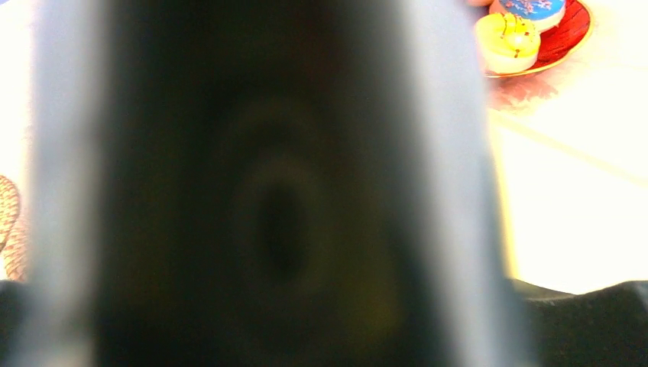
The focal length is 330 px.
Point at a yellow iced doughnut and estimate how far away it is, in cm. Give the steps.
Location: (507, 34)
Edge pixels: (480, 46), (539, 38)
Span in pixels = √((539 − 480)² + (46 − 38)²) = 60 px
Actual span ≈ 5.2 cm
Distance from the camera = focal length × actual span ÷ span in pixels = 330 × 5.2 ÷ 60 = 28.6 cm
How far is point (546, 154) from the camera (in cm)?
27.4
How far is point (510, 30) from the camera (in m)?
0.307
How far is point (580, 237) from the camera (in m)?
0.239
